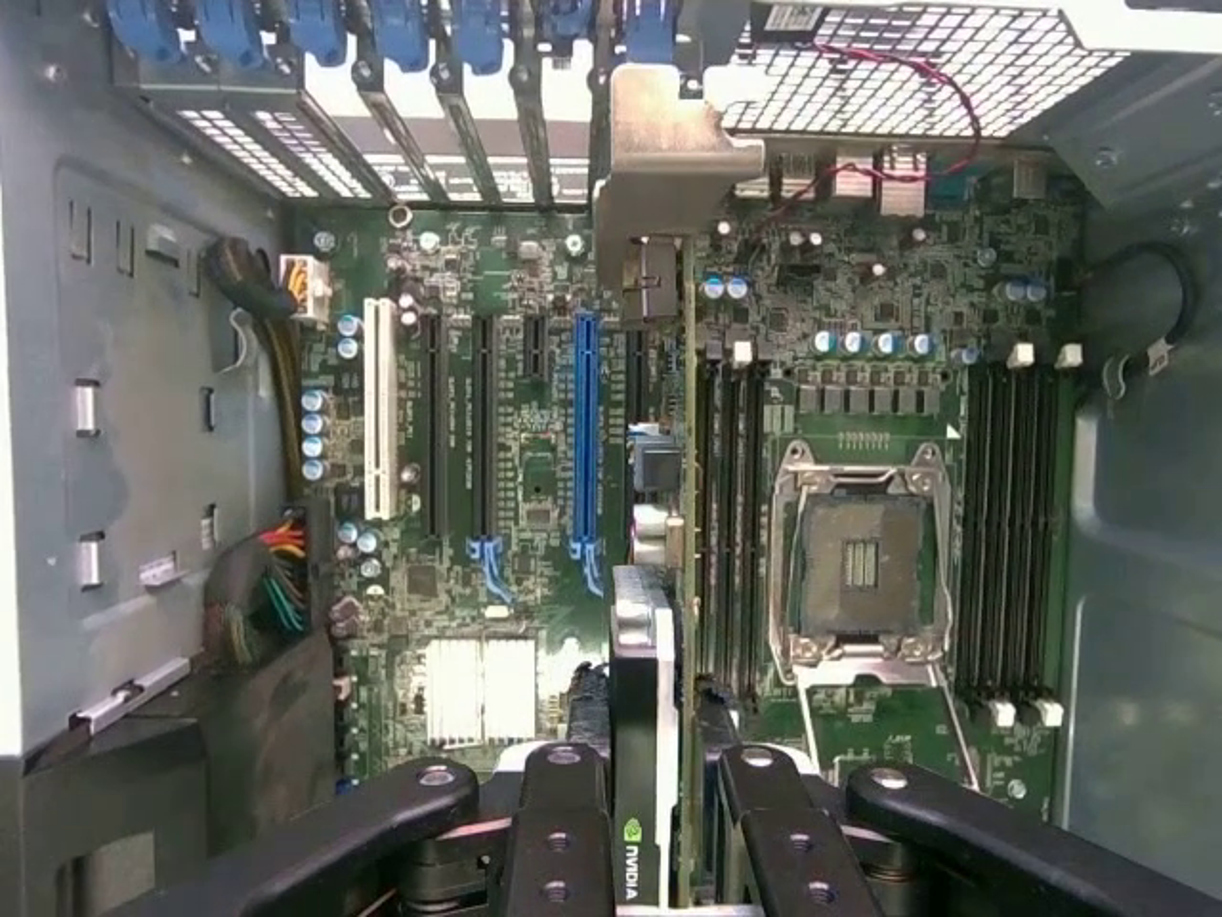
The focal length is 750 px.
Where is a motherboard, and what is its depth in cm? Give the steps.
Pixel: (485, 392)
Opposite edges: (304, 466), (1061, 498)
Apparent size = √((1061 − 304)² + (498 − 466)²) = 758 px
True size ≈ 31.2 cm
Depth = focal length × true size / apparent size = 750 × 31.2 / 758 = 30.9 cm
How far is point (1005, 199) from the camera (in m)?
0.303
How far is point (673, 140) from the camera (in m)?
0.122
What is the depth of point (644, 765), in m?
0.129
